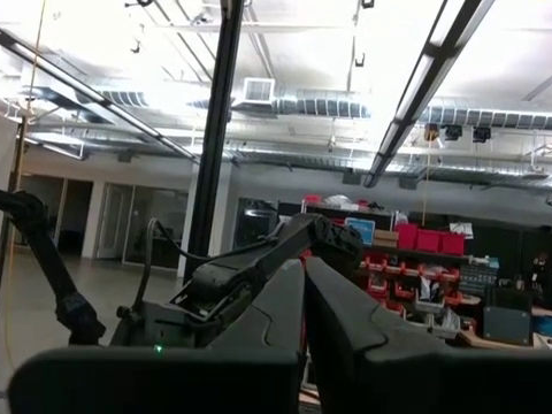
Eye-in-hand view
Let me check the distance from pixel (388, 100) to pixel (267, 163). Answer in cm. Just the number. 195
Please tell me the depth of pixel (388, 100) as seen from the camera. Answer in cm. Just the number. 390
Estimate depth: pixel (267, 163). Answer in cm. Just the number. 528
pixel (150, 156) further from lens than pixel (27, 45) yes
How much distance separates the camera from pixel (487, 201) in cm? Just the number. 511
